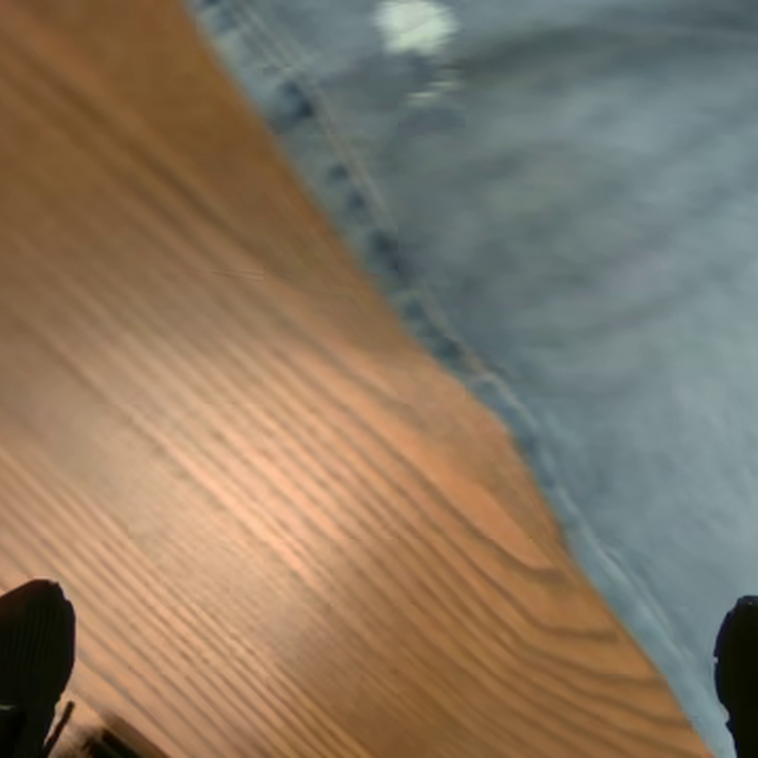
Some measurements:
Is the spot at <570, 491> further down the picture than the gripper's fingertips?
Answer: No.
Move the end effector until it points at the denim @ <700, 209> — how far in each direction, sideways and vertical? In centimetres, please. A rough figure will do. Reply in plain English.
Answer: About 10 centimetres right and 3 centimetres up.
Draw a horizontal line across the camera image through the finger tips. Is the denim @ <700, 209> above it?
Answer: Yes.
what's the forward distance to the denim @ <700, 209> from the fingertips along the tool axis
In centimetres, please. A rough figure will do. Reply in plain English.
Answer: I'd say 15 centimetres.
